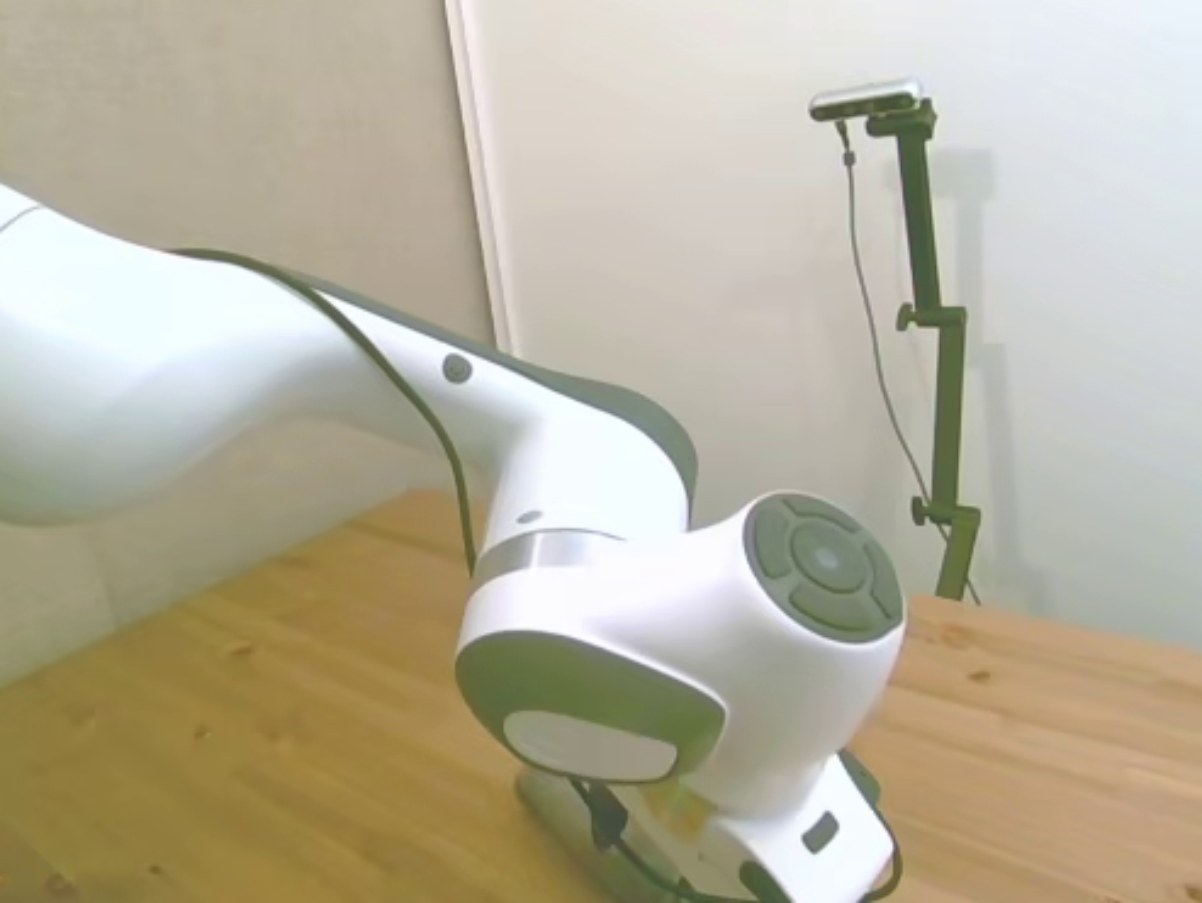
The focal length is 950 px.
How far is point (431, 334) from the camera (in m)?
0.432
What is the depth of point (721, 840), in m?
0.430
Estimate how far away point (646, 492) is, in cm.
41.9
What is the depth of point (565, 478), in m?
0.417
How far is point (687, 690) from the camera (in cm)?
36.2
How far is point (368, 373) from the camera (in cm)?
41.8
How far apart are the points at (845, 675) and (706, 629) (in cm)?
5.3
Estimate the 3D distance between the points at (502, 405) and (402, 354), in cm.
5.3
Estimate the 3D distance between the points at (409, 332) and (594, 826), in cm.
35.7
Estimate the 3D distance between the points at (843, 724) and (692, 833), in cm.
11.7
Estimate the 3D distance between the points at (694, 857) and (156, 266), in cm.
39.4
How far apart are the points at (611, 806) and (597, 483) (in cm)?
26.0
